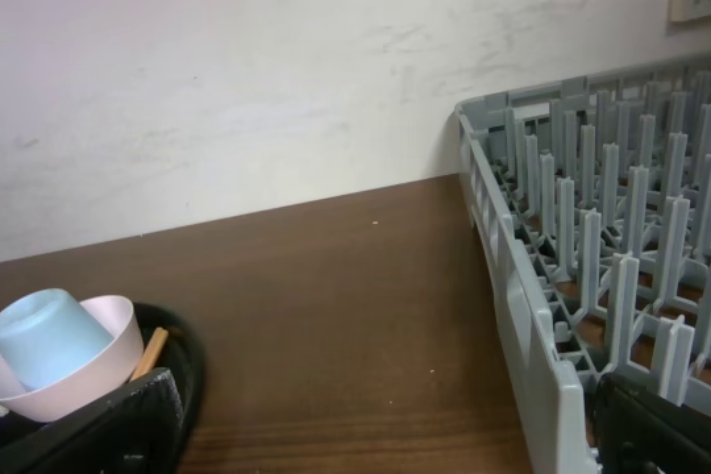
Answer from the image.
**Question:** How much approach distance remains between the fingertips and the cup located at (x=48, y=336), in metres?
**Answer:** 0.185 m

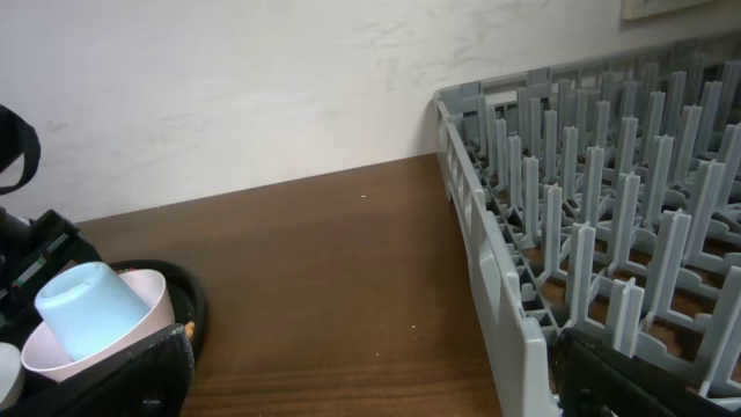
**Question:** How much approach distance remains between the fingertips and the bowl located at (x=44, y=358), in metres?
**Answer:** 0.161 m

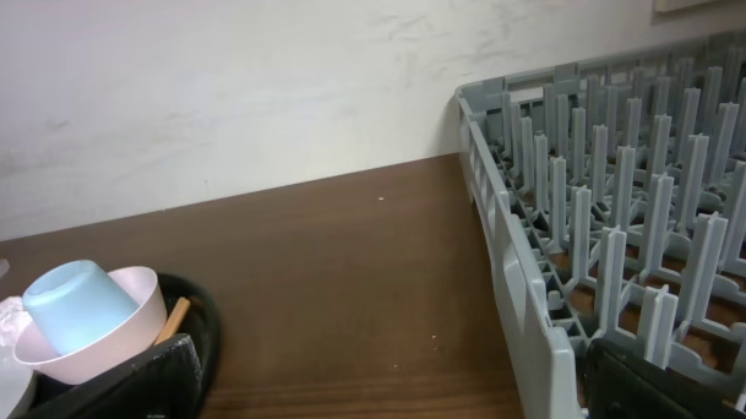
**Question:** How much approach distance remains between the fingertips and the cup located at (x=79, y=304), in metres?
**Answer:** 0.186 m

